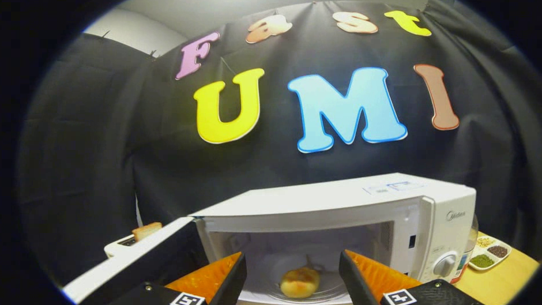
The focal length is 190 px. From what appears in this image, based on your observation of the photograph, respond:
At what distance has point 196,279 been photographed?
89 millimetres

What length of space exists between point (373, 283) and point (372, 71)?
0.673 meters

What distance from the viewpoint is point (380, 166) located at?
1.602 feet

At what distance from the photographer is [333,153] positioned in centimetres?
54.4

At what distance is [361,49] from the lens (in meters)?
0.548

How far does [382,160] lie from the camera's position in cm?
48.8

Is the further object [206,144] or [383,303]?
[206,144]

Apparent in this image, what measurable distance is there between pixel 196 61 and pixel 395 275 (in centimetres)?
108.8

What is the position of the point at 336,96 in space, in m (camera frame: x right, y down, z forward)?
(0.200, -0.211, 0.555)

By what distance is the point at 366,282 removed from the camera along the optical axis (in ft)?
0.252

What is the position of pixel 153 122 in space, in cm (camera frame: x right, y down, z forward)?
(-59.8, -19.8, 81.5)

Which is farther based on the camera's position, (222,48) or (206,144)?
(222,48)

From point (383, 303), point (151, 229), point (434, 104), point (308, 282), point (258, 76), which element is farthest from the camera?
point (258, 76)

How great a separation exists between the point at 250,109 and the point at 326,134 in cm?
28.6

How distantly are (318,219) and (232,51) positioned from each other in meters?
0.890

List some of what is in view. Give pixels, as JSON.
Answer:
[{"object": "toaster", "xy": [127, 243]}, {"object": "divided dish", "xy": [489, 252]}]

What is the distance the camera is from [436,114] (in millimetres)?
434

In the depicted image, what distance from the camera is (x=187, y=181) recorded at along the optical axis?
2.295ft
